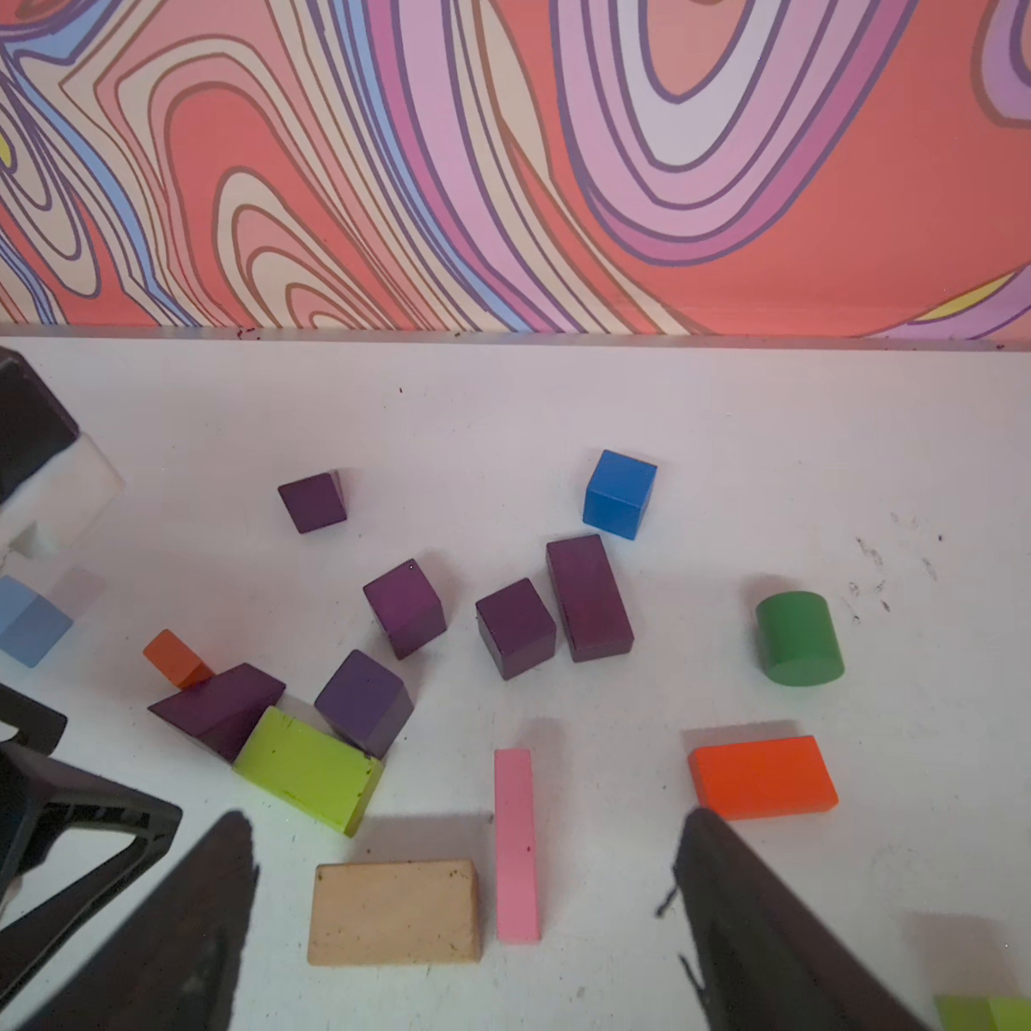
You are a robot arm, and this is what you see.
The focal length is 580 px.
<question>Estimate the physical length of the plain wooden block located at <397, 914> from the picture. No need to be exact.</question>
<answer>Around 0.06 meters, longest side.</answer>
